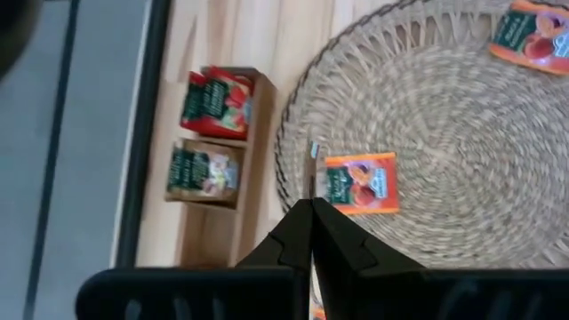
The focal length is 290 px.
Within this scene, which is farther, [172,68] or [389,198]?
[172,68]

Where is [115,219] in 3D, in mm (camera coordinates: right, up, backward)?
(-245, -81, -409)

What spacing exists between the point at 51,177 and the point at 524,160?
1.909 metres

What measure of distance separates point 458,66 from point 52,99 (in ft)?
6.248

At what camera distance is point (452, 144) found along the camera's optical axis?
0.305 meters

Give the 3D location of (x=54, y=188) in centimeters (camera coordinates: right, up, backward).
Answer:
(-120.8, -13.1, -148.7)

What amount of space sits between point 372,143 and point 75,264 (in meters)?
1.664

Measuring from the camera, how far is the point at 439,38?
1.042ft

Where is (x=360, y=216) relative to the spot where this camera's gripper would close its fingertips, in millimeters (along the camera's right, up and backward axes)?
(74, -42, -217)

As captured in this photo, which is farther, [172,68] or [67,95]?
[67,95]

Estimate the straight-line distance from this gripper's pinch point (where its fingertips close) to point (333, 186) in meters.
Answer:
0.226

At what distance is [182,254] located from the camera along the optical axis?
0.331m

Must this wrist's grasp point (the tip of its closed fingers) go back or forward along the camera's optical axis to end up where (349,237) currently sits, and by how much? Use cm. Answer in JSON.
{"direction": "back", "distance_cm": 3.7}

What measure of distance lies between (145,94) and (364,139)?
30.7 centimetres

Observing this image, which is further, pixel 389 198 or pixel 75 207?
pixel 75 207

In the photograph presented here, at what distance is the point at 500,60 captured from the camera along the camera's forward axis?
0.298 metres

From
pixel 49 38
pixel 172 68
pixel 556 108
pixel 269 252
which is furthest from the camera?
pixel 49 38

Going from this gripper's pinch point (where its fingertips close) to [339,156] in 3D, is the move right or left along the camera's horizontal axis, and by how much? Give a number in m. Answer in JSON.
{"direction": "right", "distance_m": 0.051}

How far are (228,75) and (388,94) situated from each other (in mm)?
182

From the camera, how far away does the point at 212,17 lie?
0.404 meters

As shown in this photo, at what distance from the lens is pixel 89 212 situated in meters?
1.409

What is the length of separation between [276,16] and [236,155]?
0.194 m

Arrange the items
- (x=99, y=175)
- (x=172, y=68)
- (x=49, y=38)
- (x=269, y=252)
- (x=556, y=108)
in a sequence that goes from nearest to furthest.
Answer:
(x=269, y=252) → (x=556, y=108) → (x=172, y=68) → (x=99, y=175) → (x=49, y=38)

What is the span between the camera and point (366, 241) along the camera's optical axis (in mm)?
71

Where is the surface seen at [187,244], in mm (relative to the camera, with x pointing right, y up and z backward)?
(-116, -96, -337)

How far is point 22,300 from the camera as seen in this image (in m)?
1.492

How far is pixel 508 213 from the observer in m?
0.288
